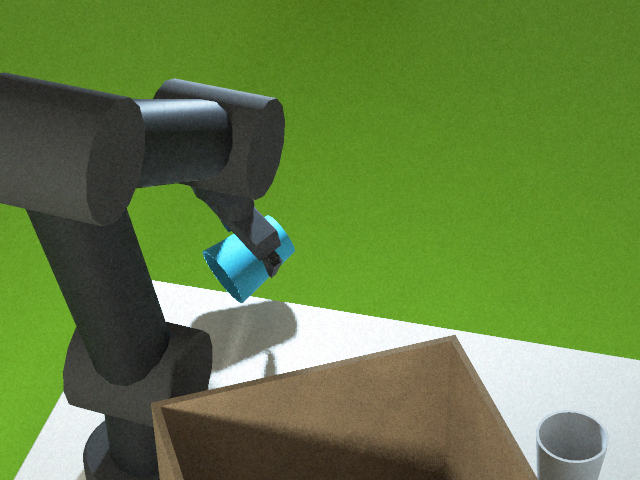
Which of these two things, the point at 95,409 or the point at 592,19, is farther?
the point at 592,19

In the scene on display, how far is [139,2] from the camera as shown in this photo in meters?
3.65

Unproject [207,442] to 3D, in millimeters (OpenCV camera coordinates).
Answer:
(-107, 192, 1411)

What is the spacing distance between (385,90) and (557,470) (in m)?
1.95

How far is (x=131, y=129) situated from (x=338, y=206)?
1.78 meters

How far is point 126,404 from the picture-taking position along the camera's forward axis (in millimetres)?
1459

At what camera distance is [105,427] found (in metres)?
1.60

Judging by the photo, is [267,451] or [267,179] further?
[267,179]

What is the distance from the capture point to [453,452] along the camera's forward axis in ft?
4.90

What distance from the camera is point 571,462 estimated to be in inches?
56.98

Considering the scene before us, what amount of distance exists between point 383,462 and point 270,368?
25.8cm

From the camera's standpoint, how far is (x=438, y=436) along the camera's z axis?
59.34 inches

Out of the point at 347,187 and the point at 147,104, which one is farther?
the point at 347,187

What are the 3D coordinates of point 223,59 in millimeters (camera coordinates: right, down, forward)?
(-223, -417, 3435)

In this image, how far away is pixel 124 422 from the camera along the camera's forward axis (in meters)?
1.50

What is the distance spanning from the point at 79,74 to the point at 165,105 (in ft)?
6.78

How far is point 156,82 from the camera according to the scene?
3.36m
